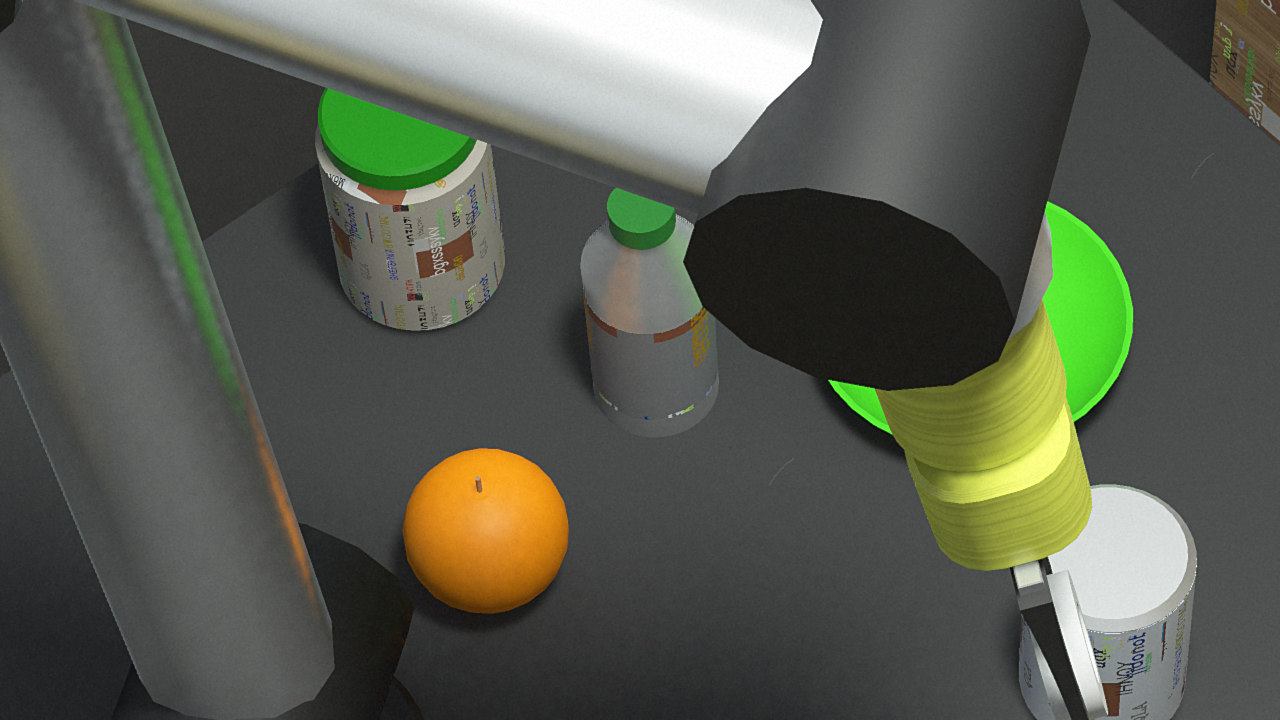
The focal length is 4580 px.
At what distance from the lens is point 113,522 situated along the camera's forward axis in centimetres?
176.8

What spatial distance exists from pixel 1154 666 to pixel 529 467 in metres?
0.296

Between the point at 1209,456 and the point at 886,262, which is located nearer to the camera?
the point at 886,262

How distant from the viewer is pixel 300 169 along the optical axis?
272.2cm

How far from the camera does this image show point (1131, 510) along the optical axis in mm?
1969

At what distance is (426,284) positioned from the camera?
213.5 centimetres

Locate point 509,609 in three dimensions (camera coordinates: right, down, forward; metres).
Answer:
(-0.059, 0.112, 2.060)

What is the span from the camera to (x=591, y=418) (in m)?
2.140

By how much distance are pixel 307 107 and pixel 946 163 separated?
129.4cm

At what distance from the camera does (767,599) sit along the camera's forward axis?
81.93 inches

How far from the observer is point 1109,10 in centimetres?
225.9

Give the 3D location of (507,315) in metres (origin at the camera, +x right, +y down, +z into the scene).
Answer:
(-0.063, -0.021, 2.175)

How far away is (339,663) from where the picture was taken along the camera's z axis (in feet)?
6.300

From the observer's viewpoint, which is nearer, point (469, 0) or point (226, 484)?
point (469, 0)

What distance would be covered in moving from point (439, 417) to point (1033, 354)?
634 mm

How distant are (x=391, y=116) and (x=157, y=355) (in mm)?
418

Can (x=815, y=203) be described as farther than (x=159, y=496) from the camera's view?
No
